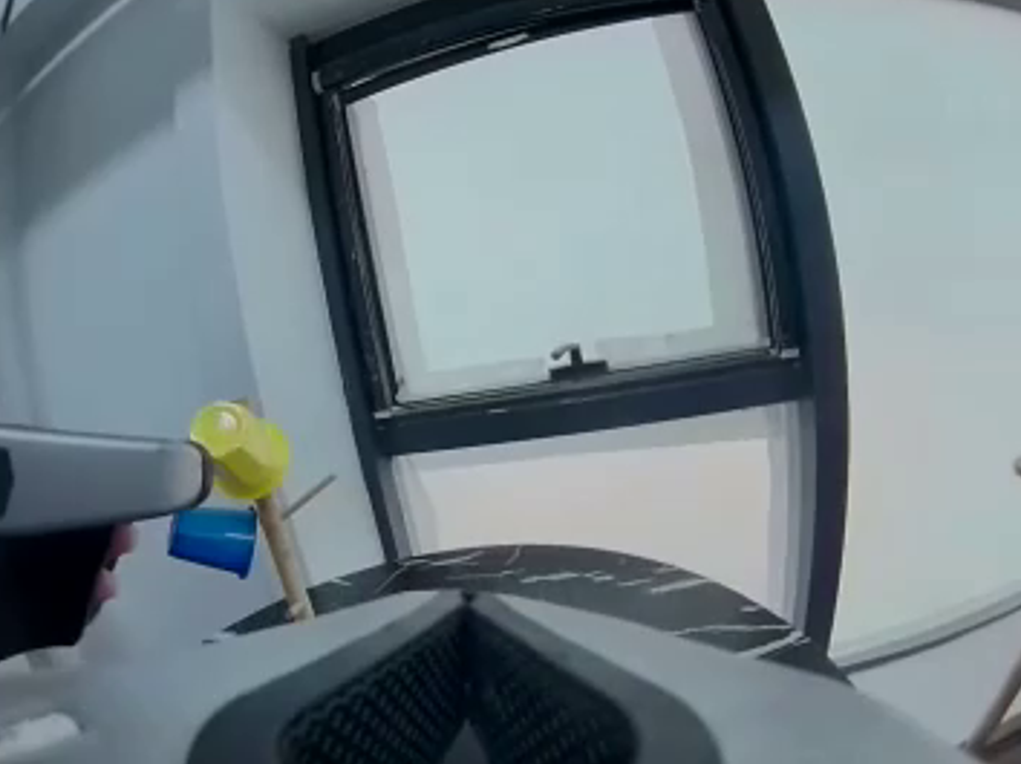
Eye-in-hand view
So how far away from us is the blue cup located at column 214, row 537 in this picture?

36 cm.

